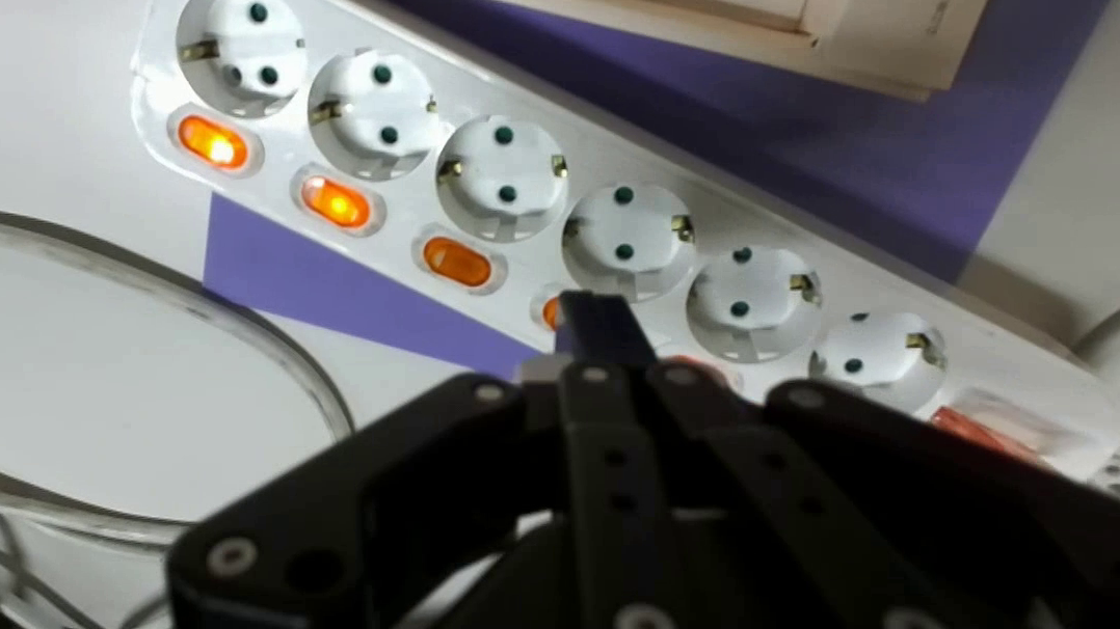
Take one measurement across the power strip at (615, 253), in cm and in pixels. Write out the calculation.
Actual size ≈ 26.4 cm
Edges: (146, 22), (936, 411)
Size in the image = √((936 − 146)² + (411 − 22)²) = 881 px
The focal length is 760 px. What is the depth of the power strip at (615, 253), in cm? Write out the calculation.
Distance from the camera = focal length × actual size ÷ size in the image = 760 × 26.4 ÷ 881 = 22.8 cm
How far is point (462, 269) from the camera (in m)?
0.238
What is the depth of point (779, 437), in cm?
10.3
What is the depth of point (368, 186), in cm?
23.0
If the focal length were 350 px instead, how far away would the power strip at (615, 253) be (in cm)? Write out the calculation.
Distance from the camera = focal length × actual size ÷ size in the image = 350 × 26.4 ÷ 881 = 10.5 cm
